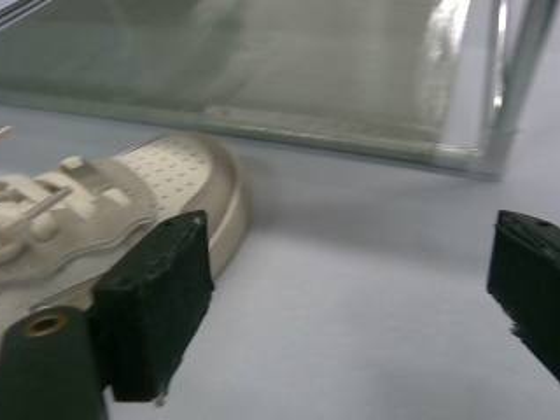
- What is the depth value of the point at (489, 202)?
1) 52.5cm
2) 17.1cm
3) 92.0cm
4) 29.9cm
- 2) 17.1cm
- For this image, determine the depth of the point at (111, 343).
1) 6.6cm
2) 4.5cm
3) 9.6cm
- 1) 6.6cm
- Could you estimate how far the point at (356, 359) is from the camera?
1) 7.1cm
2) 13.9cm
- 2) 13.9cm
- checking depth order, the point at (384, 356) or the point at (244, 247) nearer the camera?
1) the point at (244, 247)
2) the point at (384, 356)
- 2) the point at (384, 356)
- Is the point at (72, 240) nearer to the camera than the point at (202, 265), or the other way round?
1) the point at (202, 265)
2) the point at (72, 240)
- 1) the point at (202, 265)
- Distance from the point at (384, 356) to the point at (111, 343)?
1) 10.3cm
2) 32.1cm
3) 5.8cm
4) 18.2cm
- 1) 10.3cm
